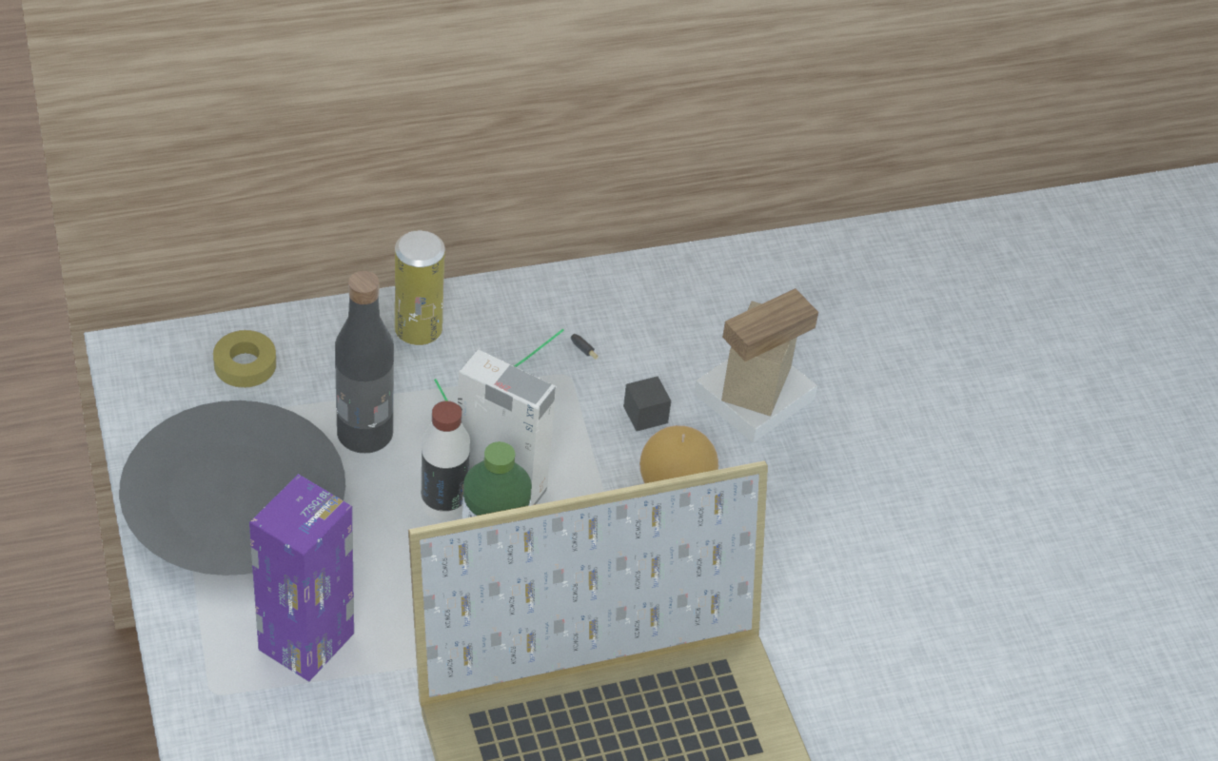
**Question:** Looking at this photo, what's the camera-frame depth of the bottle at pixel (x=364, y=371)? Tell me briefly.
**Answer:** Somewhere near 2.34 meters.

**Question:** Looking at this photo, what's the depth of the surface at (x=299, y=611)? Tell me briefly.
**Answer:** Somewhere near 2.16 meters.

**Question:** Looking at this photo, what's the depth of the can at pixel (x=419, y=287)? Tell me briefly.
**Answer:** Somewhere near 2.47 meters.

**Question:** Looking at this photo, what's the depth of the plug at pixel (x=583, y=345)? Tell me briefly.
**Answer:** Somewhere near 2.55 meters.

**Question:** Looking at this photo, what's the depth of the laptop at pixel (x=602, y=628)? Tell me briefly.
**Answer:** Somewhere near 2.24 meters.

